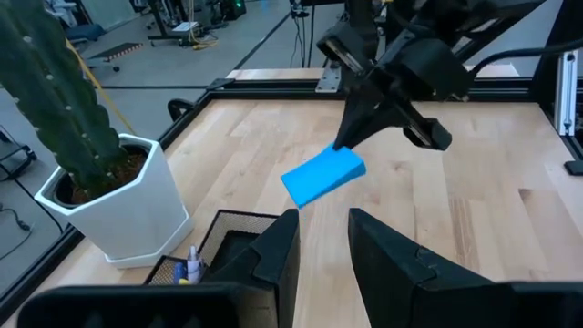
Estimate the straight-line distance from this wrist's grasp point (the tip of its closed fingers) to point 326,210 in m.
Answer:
0.336

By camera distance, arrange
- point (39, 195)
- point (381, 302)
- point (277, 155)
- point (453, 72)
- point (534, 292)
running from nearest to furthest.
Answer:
point (534, 292)
point (381, 302)
point (453, 72)
point (39, 195)
point (277, 155)

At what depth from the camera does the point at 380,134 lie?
56.5 centimetres

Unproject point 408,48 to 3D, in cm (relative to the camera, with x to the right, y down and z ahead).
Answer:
(11.3, -11.7, 29.0)

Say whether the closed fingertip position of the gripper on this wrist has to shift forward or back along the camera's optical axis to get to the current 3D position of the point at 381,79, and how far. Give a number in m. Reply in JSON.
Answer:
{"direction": "forward", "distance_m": 0.196}

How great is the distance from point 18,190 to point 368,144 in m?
2.557

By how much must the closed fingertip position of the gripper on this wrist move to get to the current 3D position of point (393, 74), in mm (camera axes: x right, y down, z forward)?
(93, -115, 193)

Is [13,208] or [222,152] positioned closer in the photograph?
[222,152]

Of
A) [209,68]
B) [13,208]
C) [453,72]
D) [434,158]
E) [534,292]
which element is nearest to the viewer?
[534,292]

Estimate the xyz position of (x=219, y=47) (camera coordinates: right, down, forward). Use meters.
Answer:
(-0.989, -1.597, 3.935)

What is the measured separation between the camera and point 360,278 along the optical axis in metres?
0.091

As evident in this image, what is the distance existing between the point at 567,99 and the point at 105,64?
4823 mm

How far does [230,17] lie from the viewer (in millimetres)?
4989

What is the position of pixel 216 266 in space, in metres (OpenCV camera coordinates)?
(-0.101, 0.129, 0.382)

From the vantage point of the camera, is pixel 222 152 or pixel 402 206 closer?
pixel 402 206

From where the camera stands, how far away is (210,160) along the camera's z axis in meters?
0.575

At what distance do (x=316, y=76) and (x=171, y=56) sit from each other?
3.810 m

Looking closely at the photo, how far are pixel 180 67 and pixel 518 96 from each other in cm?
364.1

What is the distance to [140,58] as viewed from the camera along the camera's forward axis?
159.37 inches

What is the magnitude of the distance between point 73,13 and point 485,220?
5.348m

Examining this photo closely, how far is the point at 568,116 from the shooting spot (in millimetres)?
498

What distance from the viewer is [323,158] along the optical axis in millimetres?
311

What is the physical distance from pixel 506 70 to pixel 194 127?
736 millimetres

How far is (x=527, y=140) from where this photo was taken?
0.497 meters

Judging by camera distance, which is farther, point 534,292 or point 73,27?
point 73,27

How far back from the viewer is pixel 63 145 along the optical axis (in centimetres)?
30.1

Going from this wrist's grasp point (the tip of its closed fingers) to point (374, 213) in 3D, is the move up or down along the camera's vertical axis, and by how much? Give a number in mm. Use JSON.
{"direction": "down", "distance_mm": 48}
